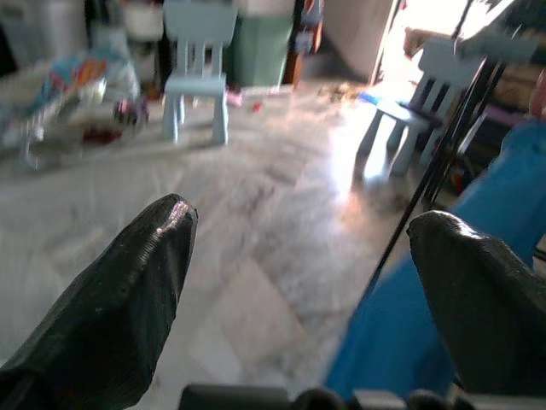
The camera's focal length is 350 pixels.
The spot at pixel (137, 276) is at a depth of 0.065 metres.
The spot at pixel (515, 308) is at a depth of 0.063 metres.
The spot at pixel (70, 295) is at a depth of 0.062 metres.
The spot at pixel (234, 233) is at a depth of 1.293 metres.
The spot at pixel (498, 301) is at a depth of 0.067 metres.
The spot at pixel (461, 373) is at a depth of 0.078 metres.
